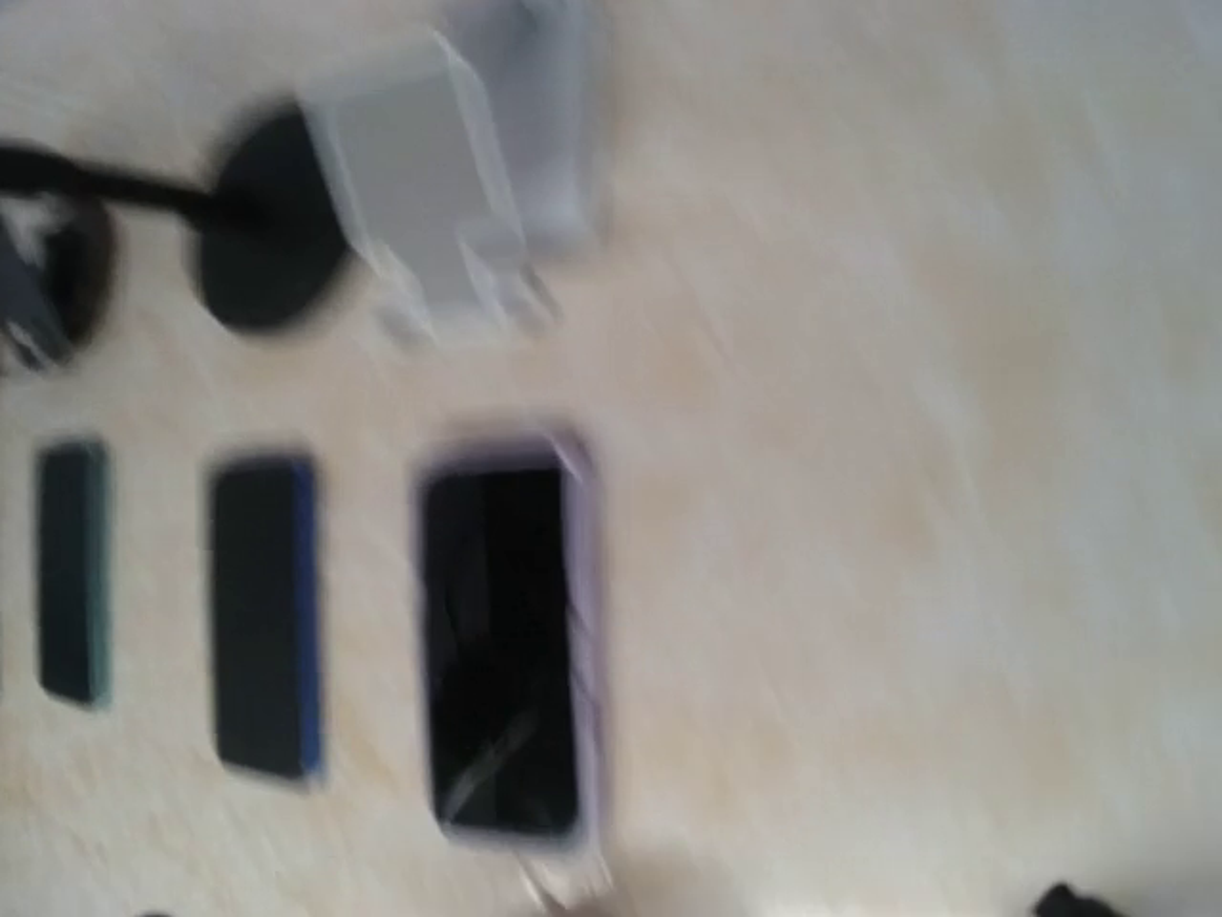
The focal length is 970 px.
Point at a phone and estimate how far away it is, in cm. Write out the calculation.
Location: (506, 505)
Endpoints: (504, 441), (516, 840)
Span in pixels = sqrt((516 - 504)**2 + (840 - 441)**2) = 399 px
True span ~ 14.7 cm
Depth = focal length * true span / span in pixels = 970 * 14.7 / 399 = 35.7 cm
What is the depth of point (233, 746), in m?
0.431
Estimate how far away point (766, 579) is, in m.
0.309
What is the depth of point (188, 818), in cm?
46.0
